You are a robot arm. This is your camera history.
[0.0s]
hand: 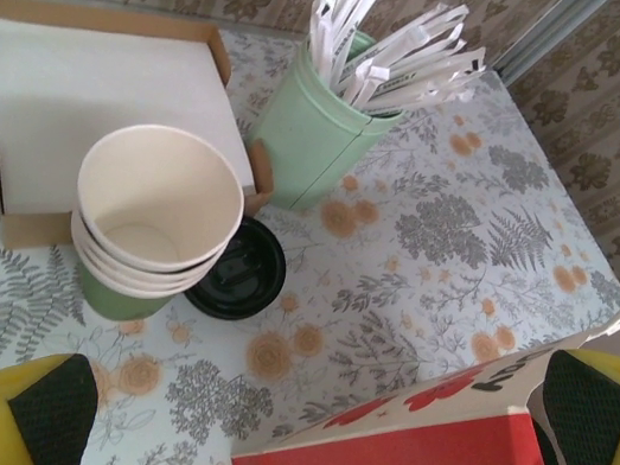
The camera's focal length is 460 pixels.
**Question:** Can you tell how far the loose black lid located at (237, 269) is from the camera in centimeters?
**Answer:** about 40.0 centimetres

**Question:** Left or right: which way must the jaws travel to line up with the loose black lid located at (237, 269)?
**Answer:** left

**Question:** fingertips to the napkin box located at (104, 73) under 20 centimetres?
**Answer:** no

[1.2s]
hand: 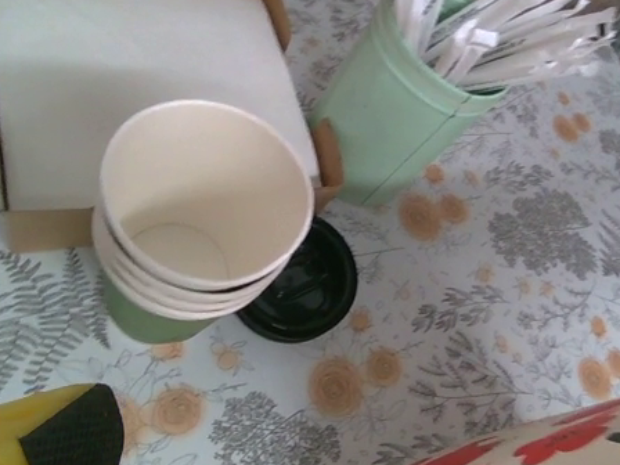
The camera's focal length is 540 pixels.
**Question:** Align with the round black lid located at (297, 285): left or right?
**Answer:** left

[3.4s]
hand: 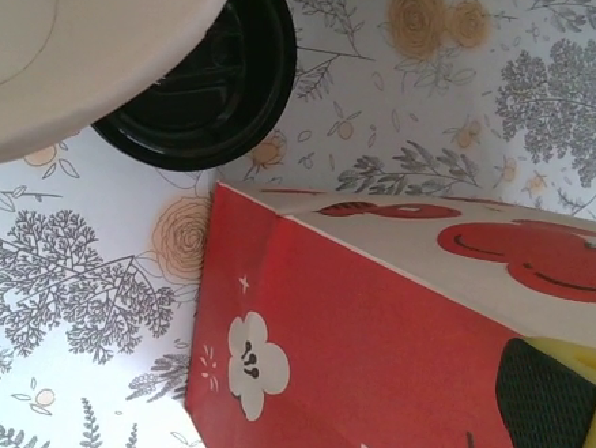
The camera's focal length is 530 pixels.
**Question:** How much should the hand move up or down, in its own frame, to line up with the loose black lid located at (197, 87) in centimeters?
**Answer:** up 0.7 centimetres

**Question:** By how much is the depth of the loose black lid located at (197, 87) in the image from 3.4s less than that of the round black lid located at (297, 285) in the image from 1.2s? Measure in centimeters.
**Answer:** 15.8 centimetres

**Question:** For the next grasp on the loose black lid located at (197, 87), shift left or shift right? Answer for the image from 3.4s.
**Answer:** left

